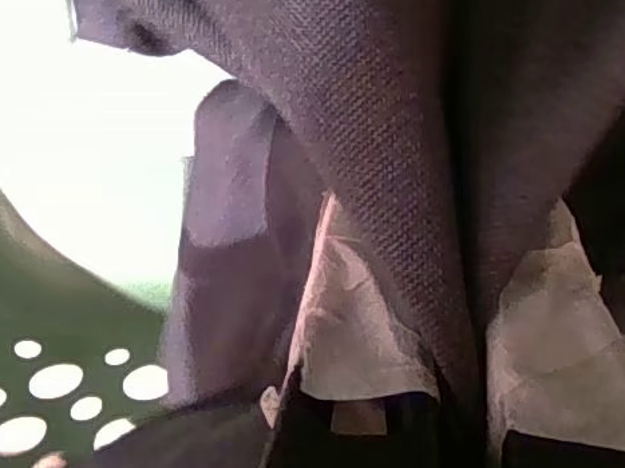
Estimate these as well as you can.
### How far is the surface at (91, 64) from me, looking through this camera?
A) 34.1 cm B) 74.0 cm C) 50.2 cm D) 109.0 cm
A)

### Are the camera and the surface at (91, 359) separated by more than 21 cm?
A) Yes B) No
A)

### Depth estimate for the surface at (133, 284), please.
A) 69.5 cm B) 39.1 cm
B)

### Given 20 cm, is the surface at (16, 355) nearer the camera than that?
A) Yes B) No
B)

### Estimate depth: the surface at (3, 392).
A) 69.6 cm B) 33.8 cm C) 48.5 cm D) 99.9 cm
B)

